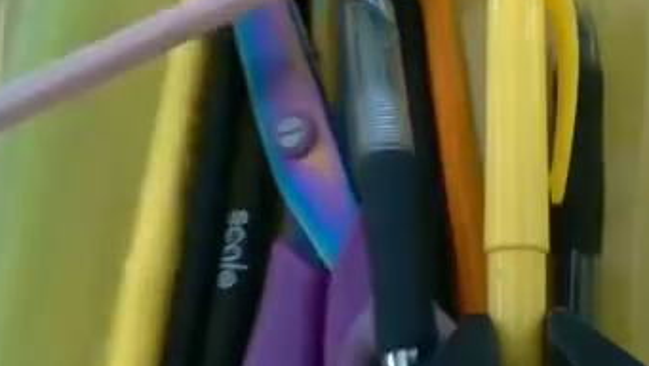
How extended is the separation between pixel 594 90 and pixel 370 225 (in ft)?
0.192

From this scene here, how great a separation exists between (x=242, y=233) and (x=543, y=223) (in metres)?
0.075

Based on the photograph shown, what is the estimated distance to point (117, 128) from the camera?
18.0 centimetres

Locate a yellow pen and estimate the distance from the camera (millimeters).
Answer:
(516, 115), 109 millimeters

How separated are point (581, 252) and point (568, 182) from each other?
15 mm

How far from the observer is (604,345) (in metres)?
0.078

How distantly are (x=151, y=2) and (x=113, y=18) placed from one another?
0.036 ft

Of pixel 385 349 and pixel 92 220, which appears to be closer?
pixel 385 349

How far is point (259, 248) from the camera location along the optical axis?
149 mm

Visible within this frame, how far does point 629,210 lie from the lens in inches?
4.95

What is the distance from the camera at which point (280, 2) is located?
15.6 cm

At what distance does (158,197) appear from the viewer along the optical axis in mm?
160

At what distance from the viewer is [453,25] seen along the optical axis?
0.146m

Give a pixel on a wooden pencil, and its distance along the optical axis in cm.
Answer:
(107, 58), 15.5 cm

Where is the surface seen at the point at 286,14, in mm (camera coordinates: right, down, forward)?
(-8, -40, 155)

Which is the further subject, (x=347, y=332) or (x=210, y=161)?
(x=210, y=161)

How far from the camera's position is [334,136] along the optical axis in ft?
0.469

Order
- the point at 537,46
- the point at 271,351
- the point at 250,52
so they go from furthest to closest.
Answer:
1. the point at 250,52
2. the point at 271,351
3. the point at 537,46

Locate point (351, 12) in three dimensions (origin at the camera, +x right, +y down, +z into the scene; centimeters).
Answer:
(0.7, -3.9, 14.7)
